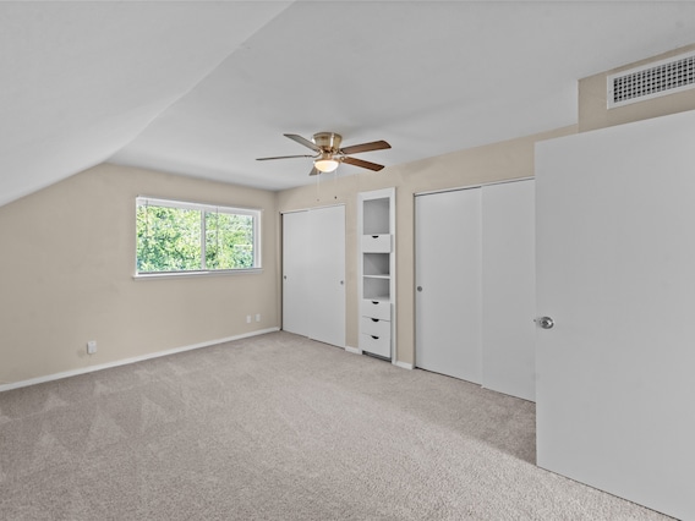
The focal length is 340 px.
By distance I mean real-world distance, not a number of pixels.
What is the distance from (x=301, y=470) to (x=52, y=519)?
1246 mm

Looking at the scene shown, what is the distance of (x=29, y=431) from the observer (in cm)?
239

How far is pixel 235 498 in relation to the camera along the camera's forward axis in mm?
1805

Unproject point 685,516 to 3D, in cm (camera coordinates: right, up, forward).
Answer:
(165, -125, 176)

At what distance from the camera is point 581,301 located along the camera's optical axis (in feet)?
6.58

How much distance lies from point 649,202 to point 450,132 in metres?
1.55

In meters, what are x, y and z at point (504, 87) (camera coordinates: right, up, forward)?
(0.98, 1.08, 2.19)

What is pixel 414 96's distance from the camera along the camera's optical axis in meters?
2.27

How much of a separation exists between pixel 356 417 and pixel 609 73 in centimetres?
283

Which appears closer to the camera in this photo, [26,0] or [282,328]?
[26,0]

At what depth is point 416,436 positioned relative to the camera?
2.48 metres

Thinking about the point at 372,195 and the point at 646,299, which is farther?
the point at 372,195

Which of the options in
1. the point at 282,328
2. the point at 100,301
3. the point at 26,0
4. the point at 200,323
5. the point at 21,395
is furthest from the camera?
the point at 282,328

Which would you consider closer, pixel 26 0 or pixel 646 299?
pixel 26 0

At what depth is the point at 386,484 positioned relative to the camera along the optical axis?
1.95 metres

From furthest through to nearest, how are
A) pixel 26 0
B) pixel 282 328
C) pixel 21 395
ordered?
1. pixel 282 328
2. pixel 21 395
3. pixel 26 0

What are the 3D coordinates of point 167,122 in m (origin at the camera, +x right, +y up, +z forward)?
(-1.41, 1.07, 2.61)

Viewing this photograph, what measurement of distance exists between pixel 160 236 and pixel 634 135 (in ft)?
15.1

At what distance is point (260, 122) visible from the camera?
264 cm

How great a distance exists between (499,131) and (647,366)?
2.01 metres

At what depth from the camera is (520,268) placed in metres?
3.16

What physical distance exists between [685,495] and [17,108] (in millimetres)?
3235

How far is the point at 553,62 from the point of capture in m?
1.94
